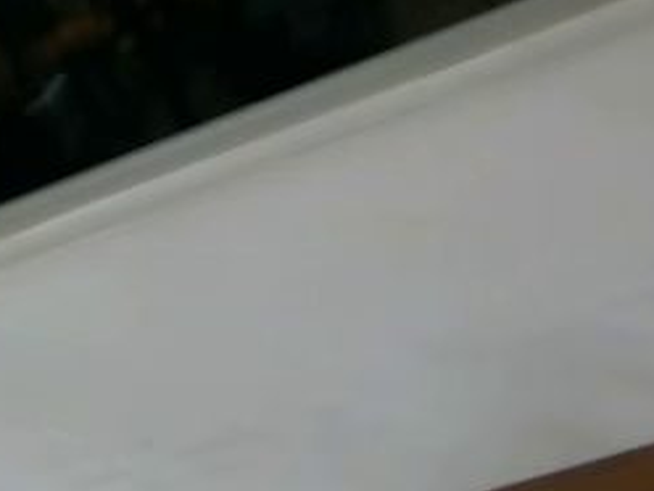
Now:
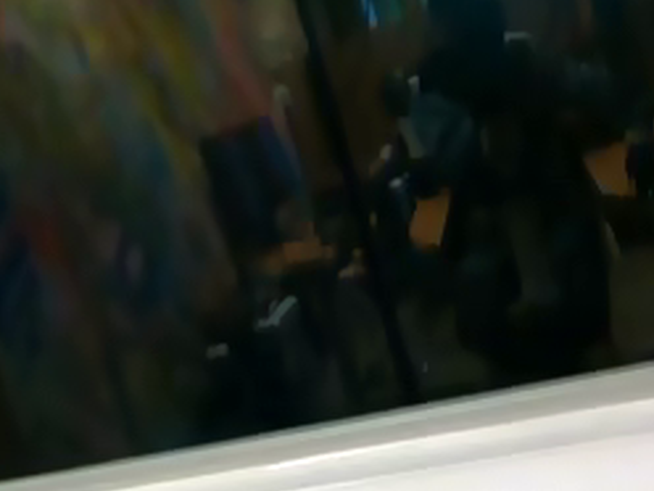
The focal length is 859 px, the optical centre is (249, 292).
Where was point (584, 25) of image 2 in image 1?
out of view
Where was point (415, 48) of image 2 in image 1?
out of view
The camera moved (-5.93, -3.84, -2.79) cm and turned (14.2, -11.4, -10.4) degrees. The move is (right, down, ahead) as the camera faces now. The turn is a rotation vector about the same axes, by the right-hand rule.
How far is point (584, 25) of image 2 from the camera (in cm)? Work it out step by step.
Match in image 1: out of view, so can't triangulate
Depth by eye ~ 59.9 cm
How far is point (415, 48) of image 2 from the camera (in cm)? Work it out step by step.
Match in image 1: out of view, so can't triangulate
Depth by eye ~ 62.4 cm
